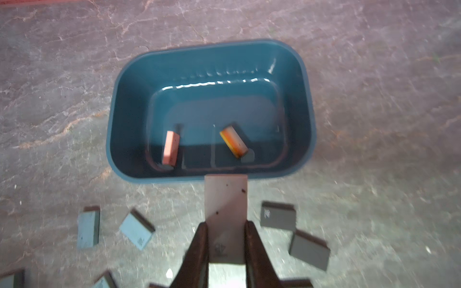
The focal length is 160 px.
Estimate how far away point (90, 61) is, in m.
0.309
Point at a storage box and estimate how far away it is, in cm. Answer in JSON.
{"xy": [120, 100], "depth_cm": 21.8}
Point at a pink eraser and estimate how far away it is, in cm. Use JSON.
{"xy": [170, 148], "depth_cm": 22.7}
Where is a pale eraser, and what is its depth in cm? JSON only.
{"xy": [226, 200], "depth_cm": 9.2}
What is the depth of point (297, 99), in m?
0.208
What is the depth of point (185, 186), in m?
0.240
